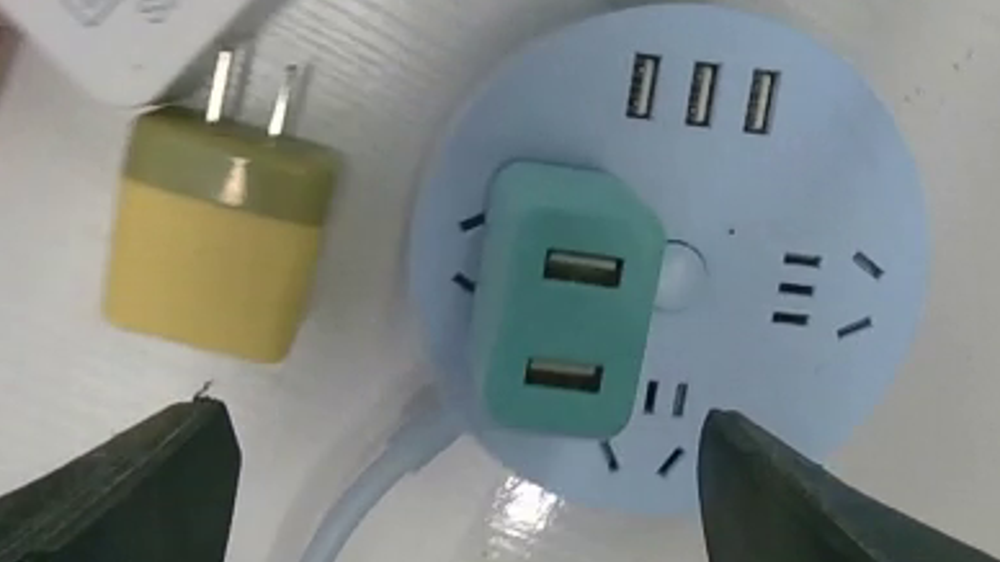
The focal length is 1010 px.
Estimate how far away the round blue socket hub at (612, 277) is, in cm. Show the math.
True size ~ 10.4 cm
Edges: (432, 353), (908, 155)
Apparent size = sqrt((908 - 432)**2 + (353 - 155)**2) = 516 px
Depth = focal length * true size / apparent size = 1010 * 10.4 / 516 = 20.4 cm
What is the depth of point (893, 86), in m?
0.228
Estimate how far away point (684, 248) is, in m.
0.204
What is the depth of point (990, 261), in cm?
24.1
